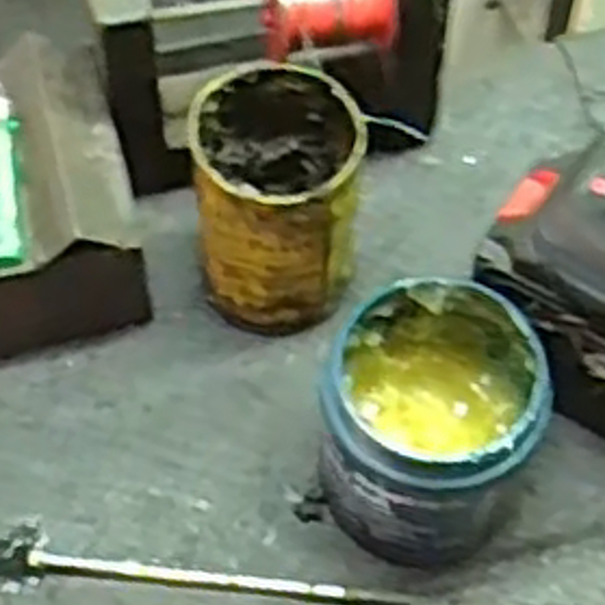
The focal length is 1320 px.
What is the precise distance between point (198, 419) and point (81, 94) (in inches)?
6.34

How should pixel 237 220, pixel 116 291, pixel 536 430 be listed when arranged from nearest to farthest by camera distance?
pixel 536 430
pixel 237 220
pixel 116 291

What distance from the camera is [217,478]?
0.615 meters

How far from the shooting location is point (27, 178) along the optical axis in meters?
0.597

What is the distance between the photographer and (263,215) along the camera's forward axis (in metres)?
0.567

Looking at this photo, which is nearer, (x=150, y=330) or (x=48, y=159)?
(x=48, y=159)

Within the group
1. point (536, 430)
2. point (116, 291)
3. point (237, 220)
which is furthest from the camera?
point (116, 291)

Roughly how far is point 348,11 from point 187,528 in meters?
0.246

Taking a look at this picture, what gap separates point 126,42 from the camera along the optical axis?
583mm

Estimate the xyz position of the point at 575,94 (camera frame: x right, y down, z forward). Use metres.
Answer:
(0.152, -0.115, 0.735)

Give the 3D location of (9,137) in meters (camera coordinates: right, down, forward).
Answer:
(-0.133, -0.075, 0.608)

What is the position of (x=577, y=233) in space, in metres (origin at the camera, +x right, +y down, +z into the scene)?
(0.112, -0.028, 0.535)

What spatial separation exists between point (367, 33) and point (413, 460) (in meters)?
0.209

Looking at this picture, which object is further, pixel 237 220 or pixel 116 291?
pixel 116 291

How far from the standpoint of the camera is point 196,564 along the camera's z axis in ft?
1.947

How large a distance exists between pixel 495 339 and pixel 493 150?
0.169m

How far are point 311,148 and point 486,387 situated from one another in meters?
0.143

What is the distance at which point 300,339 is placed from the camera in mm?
651

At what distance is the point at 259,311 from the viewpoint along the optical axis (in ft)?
2.111

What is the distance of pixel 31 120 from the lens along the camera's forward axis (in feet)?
1.979

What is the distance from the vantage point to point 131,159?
2.039 feet

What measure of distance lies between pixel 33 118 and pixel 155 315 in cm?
11.9

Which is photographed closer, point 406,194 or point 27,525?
point 27,525
